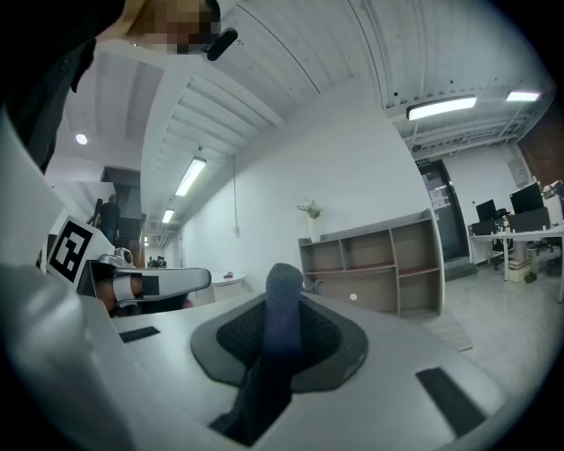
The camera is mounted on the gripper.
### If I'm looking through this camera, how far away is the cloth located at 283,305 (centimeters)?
8.5

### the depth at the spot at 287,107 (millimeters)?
1288

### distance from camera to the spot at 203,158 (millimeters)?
1506

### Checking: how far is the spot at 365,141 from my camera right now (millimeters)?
832

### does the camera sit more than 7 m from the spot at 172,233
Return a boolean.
false

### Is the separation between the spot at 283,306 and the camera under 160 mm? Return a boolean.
true

